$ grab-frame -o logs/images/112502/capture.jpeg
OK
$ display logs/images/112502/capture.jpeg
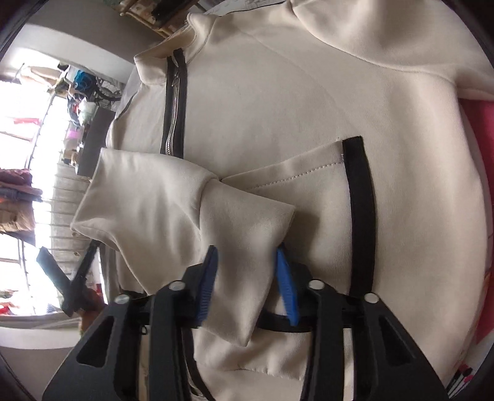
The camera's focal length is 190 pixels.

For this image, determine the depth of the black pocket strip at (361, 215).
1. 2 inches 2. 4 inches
2. 4 inches

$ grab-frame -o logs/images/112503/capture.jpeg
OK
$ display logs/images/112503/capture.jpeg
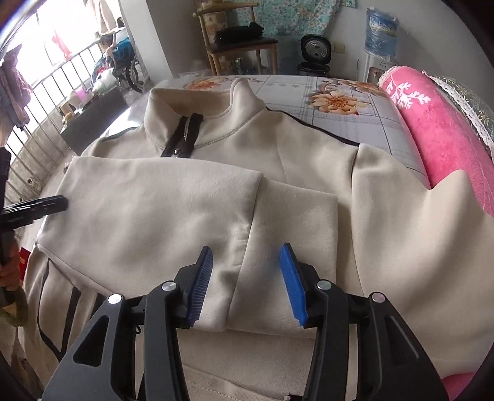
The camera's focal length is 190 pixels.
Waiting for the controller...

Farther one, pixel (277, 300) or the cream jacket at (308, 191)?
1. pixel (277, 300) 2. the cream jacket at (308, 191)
2. the cream jacket at (308, 191)

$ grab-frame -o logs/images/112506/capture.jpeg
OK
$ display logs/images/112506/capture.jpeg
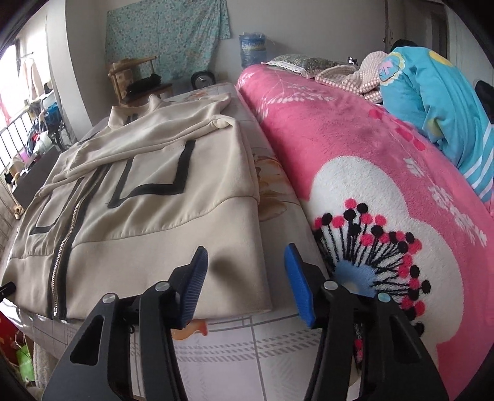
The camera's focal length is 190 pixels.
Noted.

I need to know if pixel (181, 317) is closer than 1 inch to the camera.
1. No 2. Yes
1. No

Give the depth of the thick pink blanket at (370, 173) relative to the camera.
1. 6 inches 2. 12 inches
1. 6 inches

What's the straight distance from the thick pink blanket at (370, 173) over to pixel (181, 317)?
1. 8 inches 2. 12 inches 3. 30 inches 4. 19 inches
1. 8 inches

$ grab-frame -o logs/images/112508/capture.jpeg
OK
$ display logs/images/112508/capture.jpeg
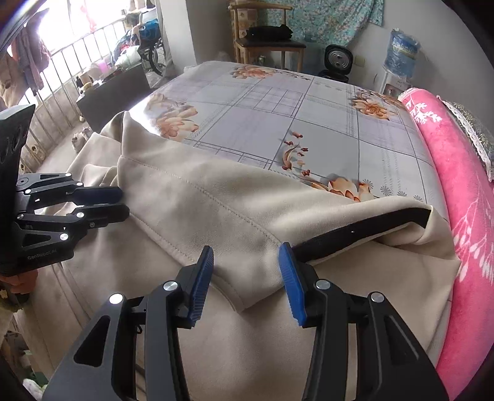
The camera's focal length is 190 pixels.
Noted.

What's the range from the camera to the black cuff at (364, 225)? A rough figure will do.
4 inches.

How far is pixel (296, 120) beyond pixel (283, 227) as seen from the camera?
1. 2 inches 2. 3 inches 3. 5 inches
3. 5 inches

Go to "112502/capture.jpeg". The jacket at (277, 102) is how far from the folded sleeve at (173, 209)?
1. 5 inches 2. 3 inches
1. 5 inches

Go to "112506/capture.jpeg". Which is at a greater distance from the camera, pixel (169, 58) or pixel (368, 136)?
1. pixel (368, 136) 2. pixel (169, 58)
2. pixel (169, 58)

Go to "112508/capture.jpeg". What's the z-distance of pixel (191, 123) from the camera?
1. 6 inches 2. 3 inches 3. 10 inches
3. 10 inches

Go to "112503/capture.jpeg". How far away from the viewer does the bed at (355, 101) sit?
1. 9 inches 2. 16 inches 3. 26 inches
1. 9 inches

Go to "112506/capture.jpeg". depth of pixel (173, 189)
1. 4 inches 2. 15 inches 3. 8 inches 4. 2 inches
3. 8 inches

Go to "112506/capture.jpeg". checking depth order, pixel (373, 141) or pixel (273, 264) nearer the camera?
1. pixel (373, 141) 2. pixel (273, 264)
2. pixel (273, 264)

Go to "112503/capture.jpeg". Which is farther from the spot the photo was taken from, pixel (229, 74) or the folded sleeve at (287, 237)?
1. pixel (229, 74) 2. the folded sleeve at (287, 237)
1. pixel (229, 74)

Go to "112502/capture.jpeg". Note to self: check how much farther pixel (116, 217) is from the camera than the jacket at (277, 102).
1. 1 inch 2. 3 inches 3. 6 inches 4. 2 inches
2. 3 inches

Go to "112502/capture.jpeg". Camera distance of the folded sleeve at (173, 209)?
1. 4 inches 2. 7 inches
2. 7 inches

